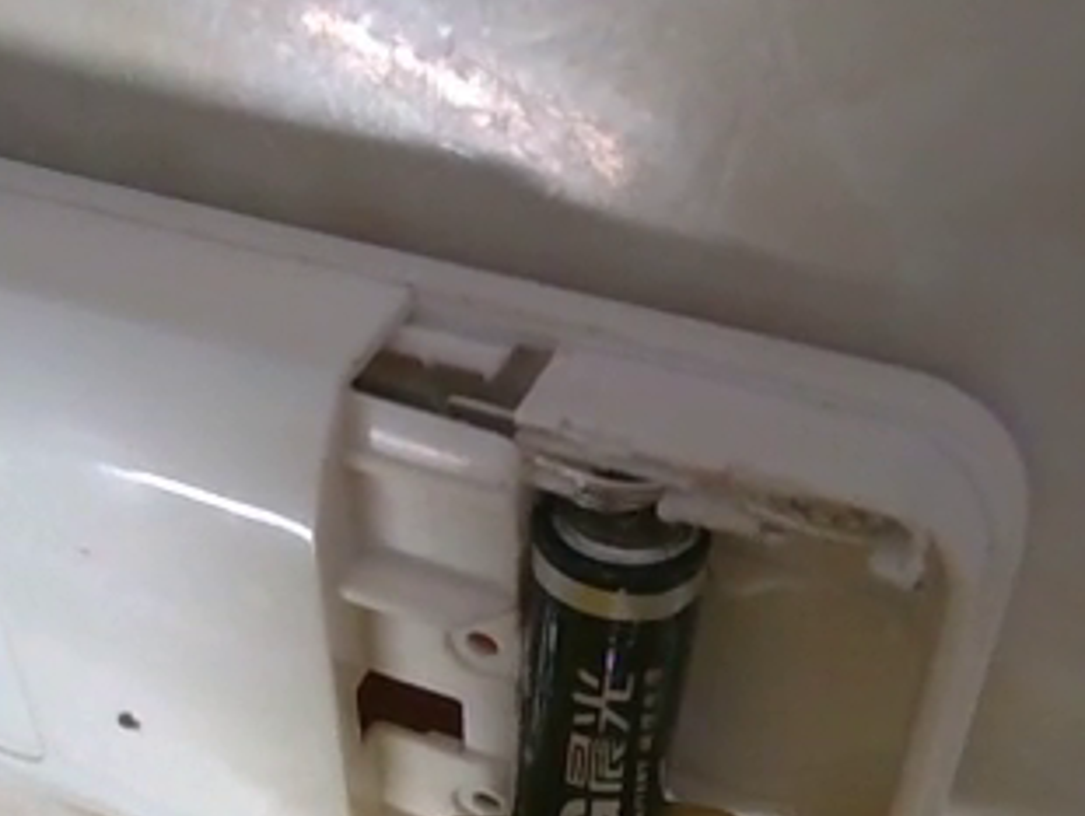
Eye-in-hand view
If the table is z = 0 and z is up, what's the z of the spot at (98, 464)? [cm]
1.8 cm
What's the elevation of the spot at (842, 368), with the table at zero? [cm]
0.0 cm
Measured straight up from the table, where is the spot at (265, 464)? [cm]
1.7 cm
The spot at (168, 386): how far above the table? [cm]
1.5 cm
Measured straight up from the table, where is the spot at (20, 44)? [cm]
0.0 cm
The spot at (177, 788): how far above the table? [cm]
1.7 cm
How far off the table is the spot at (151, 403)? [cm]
1.6 cm
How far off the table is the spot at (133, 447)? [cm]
1.7 cm
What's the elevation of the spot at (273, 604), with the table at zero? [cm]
1.8 cm
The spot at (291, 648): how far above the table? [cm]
1.8 cm
